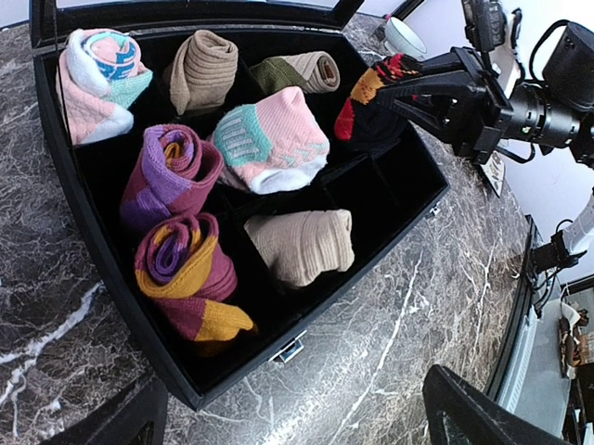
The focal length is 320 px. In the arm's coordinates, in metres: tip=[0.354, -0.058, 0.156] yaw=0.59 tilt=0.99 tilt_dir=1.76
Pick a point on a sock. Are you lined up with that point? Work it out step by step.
Sock: pixel (303, 245)
Going straight down, the gripper lands at: (227, 383)
Gap right in the picture: about 0.047 m
Gap up in the picture: about 0.085 m
Picture right, in the arm's axes = (cos(yaw), sin(yaw)) = (cos(0.59), sin(0.59)) = (0.831, 0.556)
Picture up, in the arm's axes = (-sin(yaw), cos(yaw)) = (-0.556, 0.831)
Move = gap right * picture right + gap up * picture up = 0.047 * (0.831, 0.556) + 0.085 * (-0.556, 0.831) = (-0.008, 0.097) m
New position = tip + move = (0.354, -0.058) + (-0.008, 0.097) = (0.346, 0.039) m
Length of the move = sqrt((-0.008)^2 + 0.097^2) = 0.097 m
Lined up (within 0.02 m)? 0.097 >= 0.02, so no
